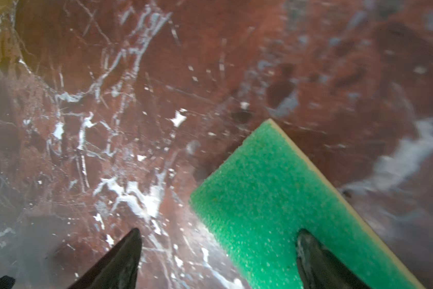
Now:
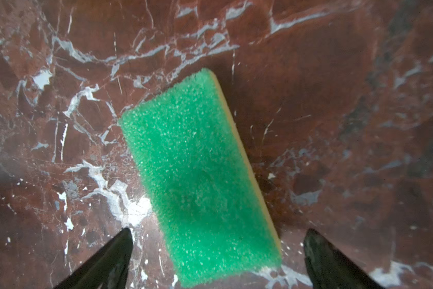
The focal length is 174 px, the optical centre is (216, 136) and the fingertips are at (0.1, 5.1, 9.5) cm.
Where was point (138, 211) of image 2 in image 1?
[154, 201]
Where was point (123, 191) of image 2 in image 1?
[136, 189]
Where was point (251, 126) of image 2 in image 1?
[207, 70]
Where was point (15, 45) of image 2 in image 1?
[37, 117]
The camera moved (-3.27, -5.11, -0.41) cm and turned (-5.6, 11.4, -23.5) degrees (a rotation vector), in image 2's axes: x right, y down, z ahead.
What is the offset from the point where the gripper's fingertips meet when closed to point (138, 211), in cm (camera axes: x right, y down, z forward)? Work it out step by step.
Match in image 1: (154, 201)
Lens distortion: small
Corrected for the turn = (154, 201) rotated by (5.6, -11.4, 23.5) degrees = (94, 149)
Disparity in y = 149 - 211 = -62 px
Pixels from centre = 149 - 136 = 13 px
Depth = (focal length * move down - pixels from centre * move ahead) / disparity = (174 * (-5.11) - 13 * (-0.41)) / (-62) = (-889.14 - (-5.33)) / (-62) = -883.81 / (-62) = 14.3 cm
Right of the camera ≈ -6.4 cm
Down from the camera ≈ 5.8 cm
From the fingertips = (right, down, depth) - fingertips = (-6.4, 5.8, 14.3) - (0.1, 5.1, 9.5) = (-6.5, 0.7, 4.8) cm
Between the fingers? no
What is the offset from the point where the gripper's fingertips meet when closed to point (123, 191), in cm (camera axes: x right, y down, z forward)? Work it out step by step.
Match in image 1: (136, 189)
Lens distortion: small
Corrected for the turn = (136, 189) rotated by (5.6, -11.4, 23.5) degrees = (78, 129)
Disparity in y = 129 - 191 = -62 px
Pixels from centre = 129 - 136 = -7 px
Depth = (focal length * move down - pixels from centre * move ahead) / disparity = (174 * (-5.11) - (-7) * (-0.41)) / (-62) = (-889.14 - 2.87) / (-62) = -892.01 / (-62) = 14.4 cm
Right of the camera ≈ -7.7 cm
Down from the camera ≈ 4.3 cm
From the fingertips = (right, down, depth) - fingertips = (-7.7, 4.3, 14.4) - (0.1, 5.1, 9.5) = (-7.8, -0.8, 4.9) cm
Between the fingers? no
